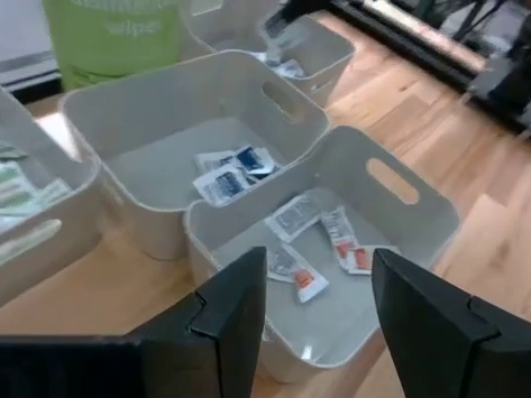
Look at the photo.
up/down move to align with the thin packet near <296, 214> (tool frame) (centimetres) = 7.3 down
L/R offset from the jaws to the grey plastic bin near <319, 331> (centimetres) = 1.6 to the right
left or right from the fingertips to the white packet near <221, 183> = left
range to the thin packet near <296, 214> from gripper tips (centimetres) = 24.1
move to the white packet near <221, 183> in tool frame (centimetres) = 7.1 to the left, 4.2 down and 23.1 forward
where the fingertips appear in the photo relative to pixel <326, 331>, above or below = above
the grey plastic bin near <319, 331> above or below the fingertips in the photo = below
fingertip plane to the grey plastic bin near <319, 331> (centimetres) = 14.1
